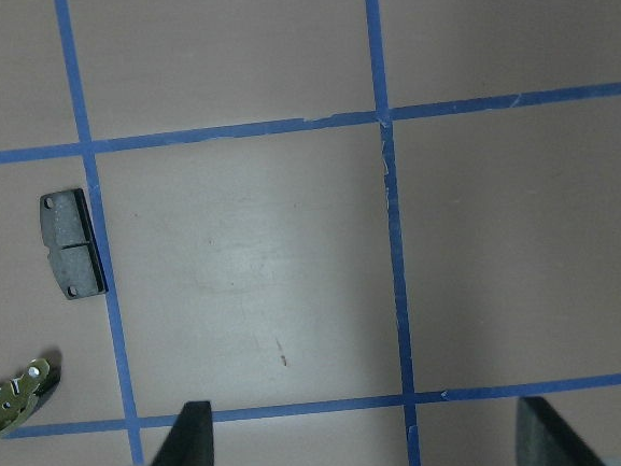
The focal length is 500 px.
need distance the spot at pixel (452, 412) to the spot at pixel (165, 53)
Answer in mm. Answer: 381
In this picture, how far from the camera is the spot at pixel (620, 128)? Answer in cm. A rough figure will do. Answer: 39
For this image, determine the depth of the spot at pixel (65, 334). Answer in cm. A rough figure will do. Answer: 43
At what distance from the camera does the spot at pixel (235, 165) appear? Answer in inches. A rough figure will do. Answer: 16
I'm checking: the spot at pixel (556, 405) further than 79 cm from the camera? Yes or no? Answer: No
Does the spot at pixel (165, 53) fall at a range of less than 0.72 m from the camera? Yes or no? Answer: Yes
